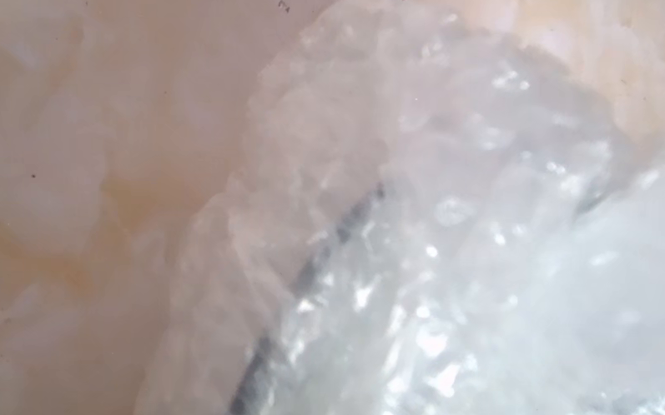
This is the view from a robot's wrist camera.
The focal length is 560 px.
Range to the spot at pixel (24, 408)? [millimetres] Roughly 98 mm.
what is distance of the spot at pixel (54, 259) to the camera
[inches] Roughly 4.0 in.
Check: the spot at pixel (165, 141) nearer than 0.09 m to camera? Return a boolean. False
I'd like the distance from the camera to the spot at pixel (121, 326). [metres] Roughly 0.111 m.
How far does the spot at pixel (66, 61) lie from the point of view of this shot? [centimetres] Roughly 10.1 cm.
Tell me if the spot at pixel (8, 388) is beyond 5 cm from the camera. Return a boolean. True
